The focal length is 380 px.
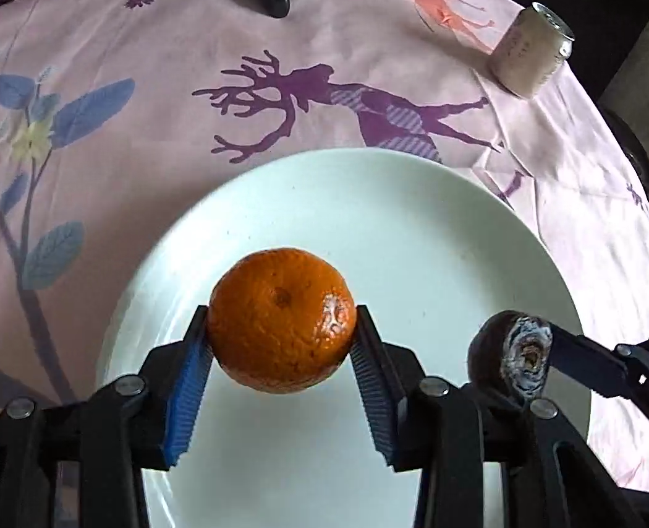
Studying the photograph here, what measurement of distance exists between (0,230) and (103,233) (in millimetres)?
66

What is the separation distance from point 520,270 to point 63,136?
283mm

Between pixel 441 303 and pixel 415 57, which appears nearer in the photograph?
pixel 441 303

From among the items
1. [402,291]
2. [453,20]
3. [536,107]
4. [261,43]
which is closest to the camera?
[402,291]

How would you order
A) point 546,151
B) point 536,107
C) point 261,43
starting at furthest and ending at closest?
point 536,107, point 546,151, point 261,43

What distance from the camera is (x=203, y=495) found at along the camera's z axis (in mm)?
133

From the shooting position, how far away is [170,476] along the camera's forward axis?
12.9 centimetres

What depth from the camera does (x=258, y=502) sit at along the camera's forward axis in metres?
0.14

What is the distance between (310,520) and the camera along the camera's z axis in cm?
14.4

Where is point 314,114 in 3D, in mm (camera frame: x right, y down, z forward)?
(-5, -95, 229)

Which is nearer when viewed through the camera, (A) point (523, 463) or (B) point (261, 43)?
(A) point (523, 463)

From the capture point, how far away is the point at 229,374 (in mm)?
104

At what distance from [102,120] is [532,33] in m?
0.36

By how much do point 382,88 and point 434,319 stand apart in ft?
0.57

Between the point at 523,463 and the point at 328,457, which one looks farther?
the point at 328,457

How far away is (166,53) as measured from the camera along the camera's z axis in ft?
0.72

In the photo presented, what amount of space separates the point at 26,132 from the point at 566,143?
0.44 meters

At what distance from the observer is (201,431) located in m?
0.14

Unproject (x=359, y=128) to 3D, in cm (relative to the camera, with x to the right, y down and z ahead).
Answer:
(2.4, -8.7, 23.5)

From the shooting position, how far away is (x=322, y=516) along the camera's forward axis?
14.6 centimetres

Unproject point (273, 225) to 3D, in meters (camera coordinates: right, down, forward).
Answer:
(-0.024, -0.018, 0.175)

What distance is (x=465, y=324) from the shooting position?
0.20 meters

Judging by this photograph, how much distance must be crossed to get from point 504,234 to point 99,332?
0.724 ft
